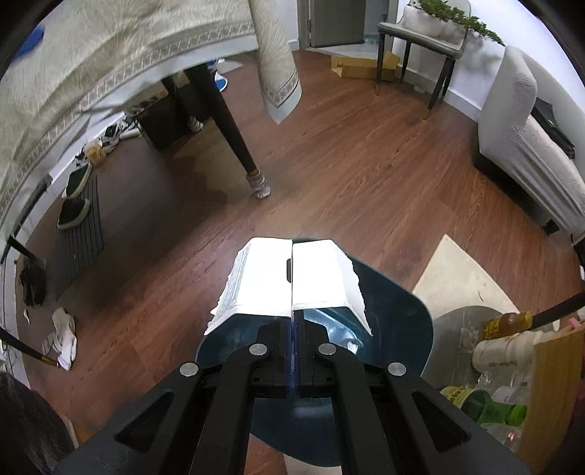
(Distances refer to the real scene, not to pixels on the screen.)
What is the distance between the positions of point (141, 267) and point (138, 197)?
0.307m

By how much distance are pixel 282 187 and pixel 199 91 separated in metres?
0.381

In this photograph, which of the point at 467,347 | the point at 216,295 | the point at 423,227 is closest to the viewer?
the point at 467,347

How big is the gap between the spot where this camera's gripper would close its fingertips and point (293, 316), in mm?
24

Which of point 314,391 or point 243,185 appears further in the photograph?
point 243,185

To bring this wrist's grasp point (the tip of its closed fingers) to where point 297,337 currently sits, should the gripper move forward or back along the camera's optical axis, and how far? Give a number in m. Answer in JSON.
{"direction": "back", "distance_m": 0.038}

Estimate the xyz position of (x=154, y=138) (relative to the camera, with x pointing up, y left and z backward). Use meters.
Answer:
(0.458, 0.587, -0.737)

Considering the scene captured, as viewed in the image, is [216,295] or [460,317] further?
[216,295]

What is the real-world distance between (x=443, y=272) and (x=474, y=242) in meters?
0.190

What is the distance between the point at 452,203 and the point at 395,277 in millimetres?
375

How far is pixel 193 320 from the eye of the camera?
0.495 metres

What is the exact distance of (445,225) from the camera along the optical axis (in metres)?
0.577

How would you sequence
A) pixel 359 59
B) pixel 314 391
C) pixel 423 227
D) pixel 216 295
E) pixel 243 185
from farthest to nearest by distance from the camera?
pixel 359 59, pixel 243 185, pixel 423 227, pixel 216 295, pixel 314 391

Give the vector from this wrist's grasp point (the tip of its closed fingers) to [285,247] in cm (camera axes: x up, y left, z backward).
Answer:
(3.6, 0.6, -2.0)

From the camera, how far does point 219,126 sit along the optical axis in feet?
1.390

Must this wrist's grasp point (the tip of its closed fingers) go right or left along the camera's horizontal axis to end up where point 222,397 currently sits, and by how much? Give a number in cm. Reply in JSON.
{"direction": "left", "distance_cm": 2.2}

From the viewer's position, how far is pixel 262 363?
75mm

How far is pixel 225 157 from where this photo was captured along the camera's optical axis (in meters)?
0.744

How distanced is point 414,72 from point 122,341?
1.979 m

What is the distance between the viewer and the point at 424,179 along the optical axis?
66.2 centimetres

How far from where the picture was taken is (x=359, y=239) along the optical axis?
57.1 cm

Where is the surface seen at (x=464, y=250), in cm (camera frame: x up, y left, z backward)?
(-1.1, -52.4, -53.8)

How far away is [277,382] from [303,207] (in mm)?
578

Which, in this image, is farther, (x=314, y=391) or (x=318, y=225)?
(x=318, y=225)

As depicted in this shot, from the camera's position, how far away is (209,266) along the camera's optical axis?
0.558 m

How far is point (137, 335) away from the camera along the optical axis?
473 millimetres

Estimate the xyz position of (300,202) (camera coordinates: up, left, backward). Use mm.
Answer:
(126, -21, -633)
